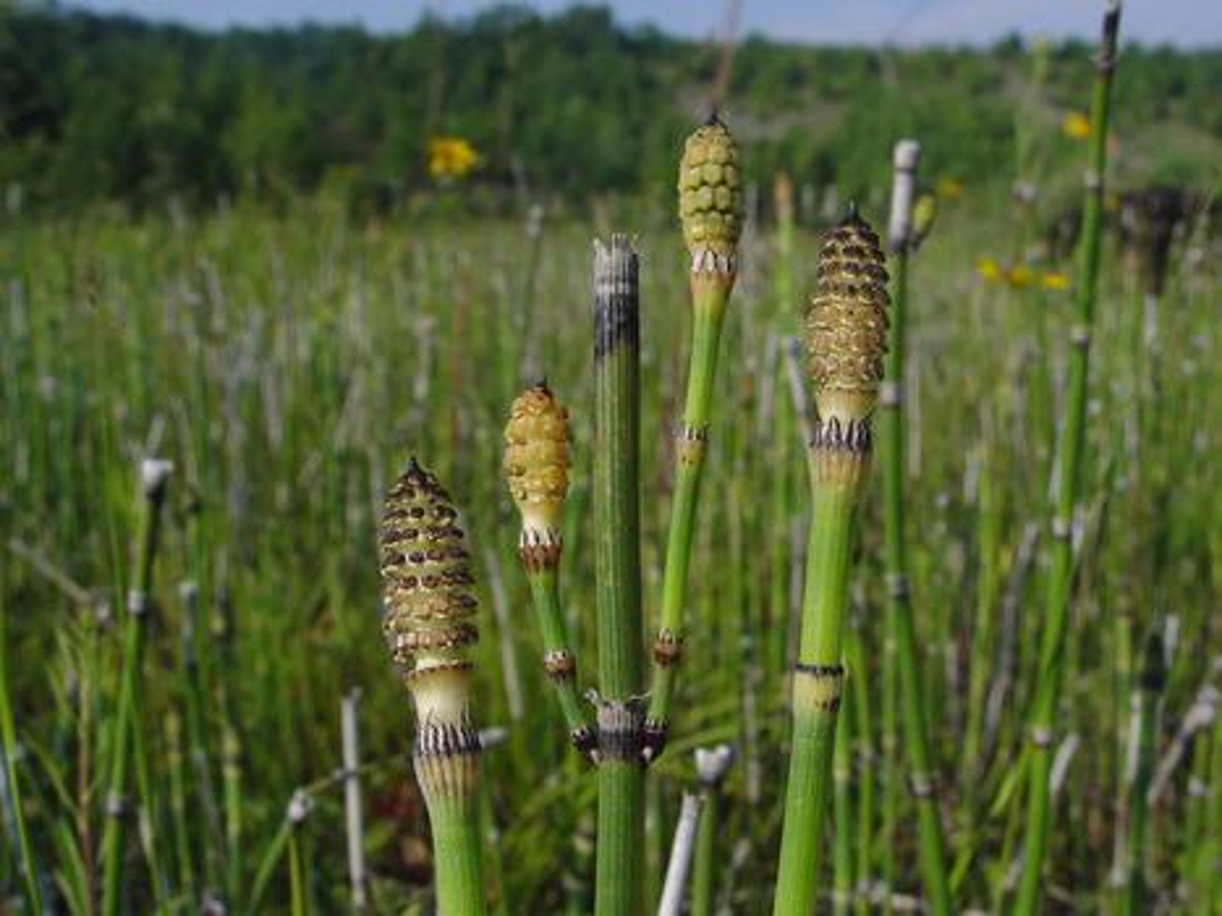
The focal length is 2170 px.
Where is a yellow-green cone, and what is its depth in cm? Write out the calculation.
Location: (425, 577)
Endpoints: (414, 461), (435, 671)
Span in the image = sqrt((435 - 414)^2 + (671 - 461)^2) = 211 px
Real span: about 1.9 cm
Distance = focal length * real span / span in the image = 2170 * 1.9 / 211 = 19.5 cm
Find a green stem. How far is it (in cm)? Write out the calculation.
Location: (686, 501)
Endpoints: (655, 752), (707, 281)
Span in the image = sqrt((707 - 655)^2 + (752 - 281)^2) = 474 px
Real span: about 4.8 cm
Distance = focal length * real span / span in the image = 2170 * 4.8 / 474 = 22.0 cm
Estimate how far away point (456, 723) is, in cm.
20.8
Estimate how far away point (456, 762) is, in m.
0.207
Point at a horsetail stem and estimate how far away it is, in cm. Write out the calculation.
Location: (710, 299)
Endpoints: (647, 760), (720, 121)
Span in the image = sqrt((720 - 647)^2 + (760 - 121)^2) = 643 px
Real span: about 6.5 cm
Distance = focal length * real span / span in the image = 2170 * 6.5 / 643 = 21.9 cm
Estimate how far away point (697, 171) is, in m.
0.215
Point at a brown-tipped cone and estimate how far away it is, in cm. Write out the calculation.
Location: (849, 323)
Endpoints: (843, 420), (854, 210)
Span in the image = sqrt((854 - 843)^2 + (420 - 210)^2) = 210 px
Real span: about 1.9 cm
Distance = focal length * real span / span in the image = 2170 * 1.9 / 210 = 19.6 cm
